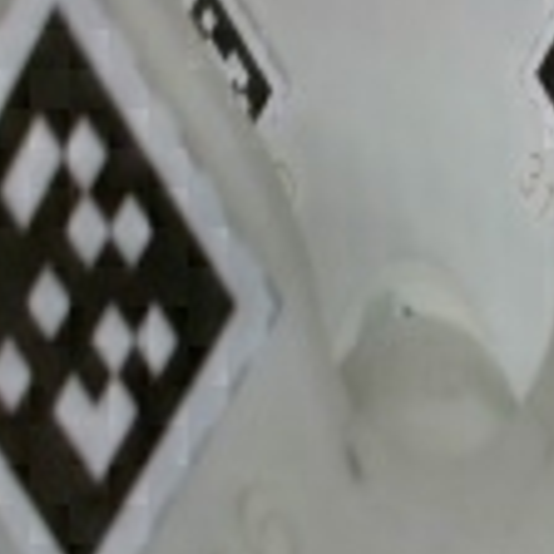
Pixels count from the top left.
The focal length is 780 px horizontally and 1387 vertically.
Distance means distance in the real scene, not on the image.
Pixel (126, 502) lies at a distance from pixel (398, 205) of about 5 inches.
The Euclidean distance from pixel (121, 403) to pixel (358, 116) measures 5 inches.
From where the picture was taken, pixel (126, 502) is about 3 inches away.
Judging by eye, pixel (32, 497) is 3 inches from the camera.
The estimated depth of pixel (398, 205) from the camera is 7 inches.
